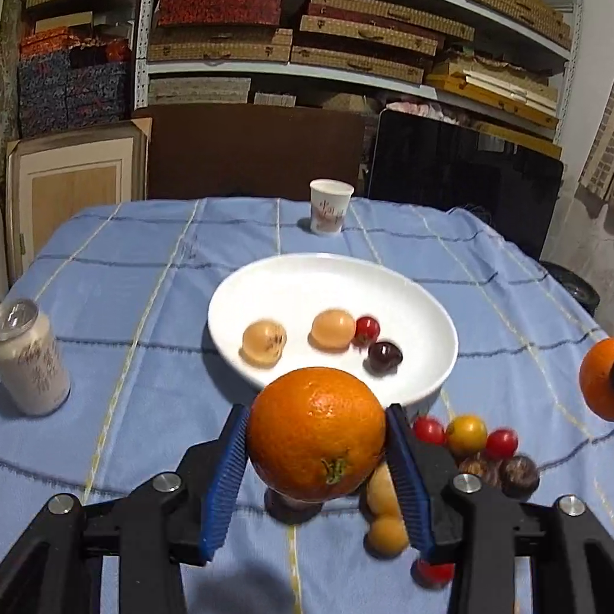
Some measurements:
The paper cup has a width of 6.1cm.
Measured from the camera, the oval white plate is 42.0cm away.
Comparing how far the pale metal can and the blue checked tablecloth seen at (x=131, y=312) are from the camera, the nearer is the pale metal can.
